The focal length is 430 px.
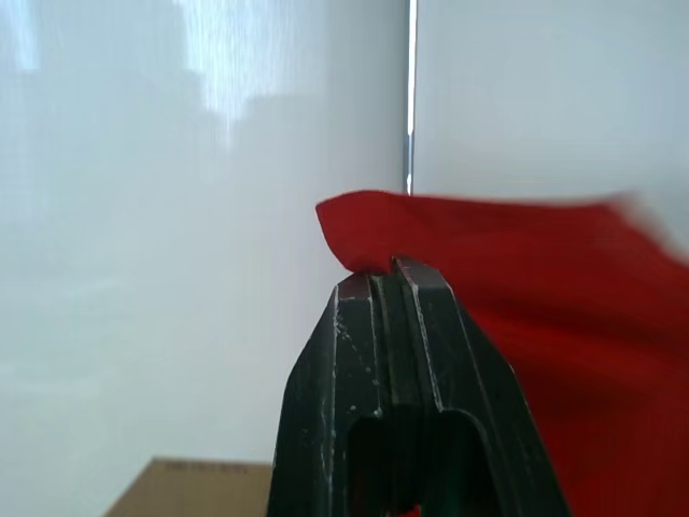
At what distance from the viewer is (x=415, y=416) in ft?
0.20

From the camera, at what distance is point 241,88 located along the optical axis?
48.0cm

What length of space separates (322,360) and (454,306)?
0.02 meters

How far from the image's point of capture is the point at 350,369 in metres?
0.06

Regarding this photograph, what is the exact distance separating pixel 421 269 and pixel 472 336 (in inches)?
0.84

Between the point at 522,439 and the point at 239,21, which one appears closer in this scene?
the point at 522,439

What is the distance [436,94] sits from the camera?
18.12 inches

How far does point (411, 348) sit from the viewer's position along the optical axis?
0.219 ft

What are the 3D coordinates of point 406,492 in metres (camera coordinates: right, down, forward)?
(0.010, 0.036, 0.065)

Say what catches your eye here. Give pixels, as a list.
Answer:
- t-shirt (516, 312)

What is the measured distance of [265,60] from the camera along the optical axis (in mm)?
475

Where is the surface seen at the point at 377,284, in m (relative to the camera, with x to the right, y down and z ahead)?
(0.006, 0.005, 0.081)

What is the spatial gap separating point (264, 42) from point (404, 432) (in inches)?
19.55

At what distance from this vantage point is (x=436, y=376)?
60 millimetres

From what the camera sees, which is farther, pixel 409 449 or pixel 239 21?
pixel 239 21

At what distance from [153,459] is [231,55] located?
53.3cm

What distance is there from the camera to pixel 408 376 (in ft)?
0.21

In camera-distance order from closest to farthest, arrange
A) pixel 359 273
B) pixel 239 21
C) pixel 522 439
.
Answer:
pixel 522 439 < pixel 359 273 < pixel 239 21
